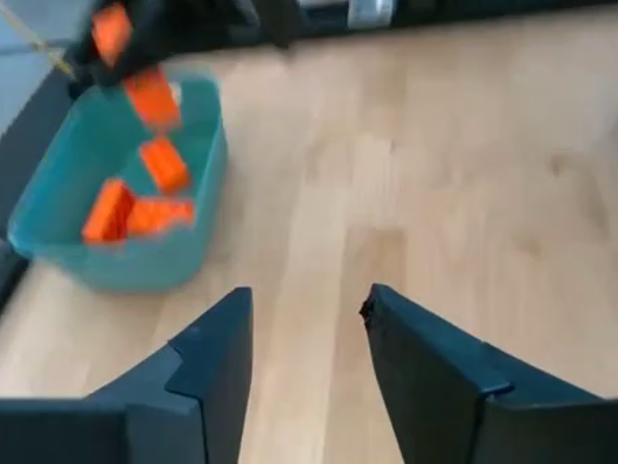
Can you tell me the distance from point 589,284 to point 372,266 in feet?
0.468

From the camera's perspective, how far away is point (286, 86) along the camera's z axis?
1.652 feet

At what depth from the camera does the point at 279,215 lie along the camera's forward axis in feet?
1.280

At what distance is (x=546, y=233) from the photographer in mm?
337

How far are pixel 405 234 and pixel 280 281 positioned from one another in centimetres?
10.4

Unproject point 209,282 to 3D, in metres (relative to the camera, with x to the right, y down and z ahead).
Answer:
(-0.082, 0.042, 0.358)

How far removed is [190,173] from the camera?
43.2 cm

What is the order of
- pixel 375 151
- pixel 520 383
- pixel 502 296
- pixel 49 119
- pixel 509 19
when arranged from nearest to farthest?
pixel 520 383, pixel 502 296, pixel 375 151, pixel 509 19, pixel 49 119

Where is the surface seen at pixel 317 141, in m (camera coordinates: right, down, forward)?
(0.008, -0.089, 0.439)

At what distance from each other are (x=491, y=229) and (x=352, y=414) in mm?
174

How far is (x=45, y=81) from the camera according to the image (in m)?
2.437

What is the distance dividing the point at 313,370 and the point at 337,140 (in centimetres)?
22.8

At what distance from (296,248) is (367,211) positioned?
68 mm

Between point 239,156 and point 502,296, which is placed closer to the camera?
point 502,296

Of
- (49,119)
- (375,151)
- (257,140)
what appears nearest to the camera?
(375,151)

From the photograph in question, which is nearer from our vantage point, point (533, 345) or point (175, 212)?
point (533, 345)

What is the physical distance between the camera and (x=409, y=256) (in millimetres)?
344

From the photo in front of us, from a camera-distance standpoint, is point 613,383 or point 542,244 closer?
point 613,383

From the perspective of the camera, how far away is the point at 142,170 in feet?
1.470

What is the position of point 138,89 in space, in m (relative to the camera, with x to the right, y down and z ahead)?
(-0.107, -0.089, 0.269)

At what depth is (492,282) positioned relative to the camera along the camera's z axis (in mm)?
320

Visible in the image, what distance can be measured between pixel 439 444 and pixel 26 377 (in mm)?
363

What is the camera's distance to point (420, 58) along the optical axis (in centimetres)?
49.1
